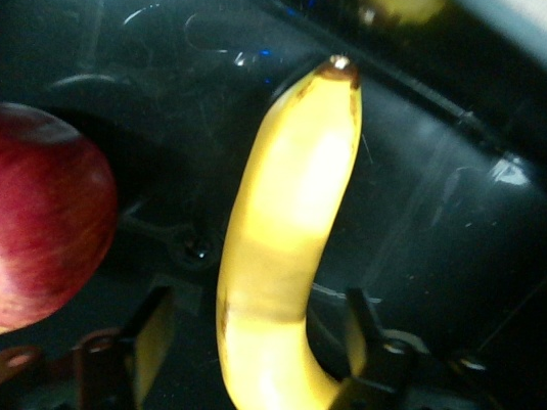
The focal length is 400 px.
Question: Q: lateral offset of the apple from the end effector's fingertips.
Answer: left: 0.058 meters

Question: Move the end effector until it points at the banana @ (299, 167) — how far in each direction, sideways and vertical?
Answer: right: 0.015 meters, up: 0.066 meters

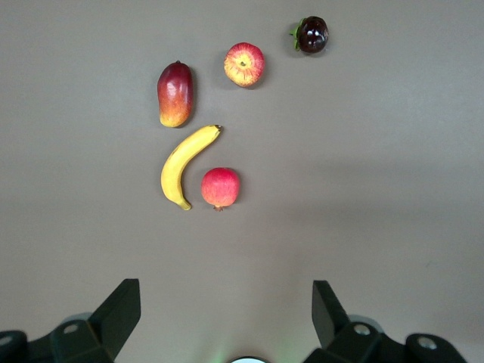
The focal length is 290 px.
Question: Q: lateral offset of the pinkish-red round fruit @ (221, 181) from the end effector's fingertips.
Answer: left: 0.035 meters

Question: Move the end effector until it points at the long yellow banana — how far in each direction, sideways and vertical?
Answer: left: 0.069 meters, up: 0.120 meters

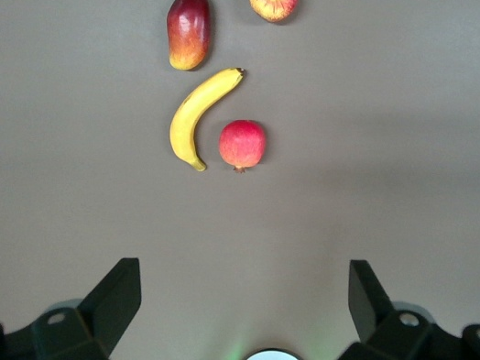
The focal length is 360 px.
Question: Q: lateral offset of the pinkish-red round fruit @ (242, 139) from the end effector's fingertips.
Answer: left: 0.029 meters

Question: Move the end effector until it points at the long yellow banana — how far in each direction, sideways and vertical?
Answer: left: 0.059 meters, up: 0.127 meters

